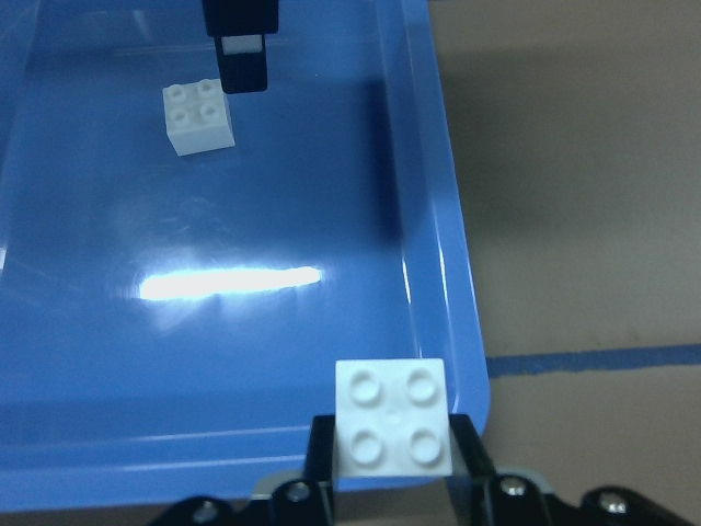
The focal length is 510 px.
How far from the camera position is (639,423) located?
23.2 centimetres

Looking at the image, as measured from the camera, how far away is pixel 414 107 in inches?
10.47

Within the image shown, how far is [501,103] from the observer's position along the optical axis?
30.0 centimetres

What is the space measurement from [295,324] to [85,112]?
0.18 metres

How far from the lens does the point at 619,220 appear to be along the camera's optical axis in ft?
0.89

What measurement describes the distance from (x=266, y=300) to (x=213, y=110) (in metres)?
0.10

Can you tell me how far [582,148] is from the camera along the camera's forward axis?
0.945 ft

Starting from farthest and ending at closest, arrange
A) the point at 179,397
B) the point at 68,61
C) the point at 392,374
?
the point at 68,61 > the point at 179,397 > the point at 392,374

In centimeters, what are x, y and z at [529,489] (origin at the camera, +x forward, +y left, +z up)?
(11.2, -3.9, -5.0)

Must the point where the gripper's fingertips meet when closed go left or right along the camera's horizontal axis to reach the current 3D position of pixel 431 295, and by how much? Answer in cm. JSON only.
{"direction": "right", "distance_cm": 2.5}

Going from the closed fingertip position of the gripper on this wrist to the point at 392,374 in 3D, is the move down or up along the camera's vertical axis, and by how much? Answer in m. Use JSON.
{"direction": "up", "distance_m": 0.026}

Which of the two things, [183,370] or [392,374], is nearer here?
[392,374]

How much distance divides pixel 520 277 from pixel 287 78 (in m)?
0.18

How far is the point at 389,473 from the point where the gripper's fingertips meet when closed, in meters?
0.02

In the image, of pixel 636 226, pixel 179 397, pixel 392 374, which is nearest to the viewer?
pixel 392 374

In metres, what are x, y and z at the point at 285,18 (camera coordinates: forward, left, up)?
(0.324, 0.043, 0.156)

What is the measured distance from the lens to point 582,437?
230 millimetres

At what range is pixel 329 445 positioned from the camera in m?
0.14

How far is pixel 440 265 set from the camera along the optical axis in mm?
229

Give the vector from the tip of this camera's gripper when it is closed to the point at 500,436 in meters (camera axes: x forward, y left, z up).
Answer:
(0.070, -0.055, -0.021)

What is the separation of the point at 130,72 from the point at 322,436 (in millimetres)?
265

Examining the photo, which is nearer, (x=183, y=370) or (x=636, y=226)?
(x=183, y=370)

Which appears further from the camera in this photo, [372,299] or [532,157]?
[532,157]

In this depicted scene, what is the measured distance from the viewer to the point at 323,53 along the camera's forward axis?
314 millimetres

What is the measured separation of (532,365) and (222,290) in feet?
0.51

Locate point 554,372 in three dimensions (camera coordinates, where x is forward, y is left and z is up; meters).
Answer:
(0.241, -0.096, -0.052)

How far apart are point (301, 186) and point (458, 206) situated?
0.09m
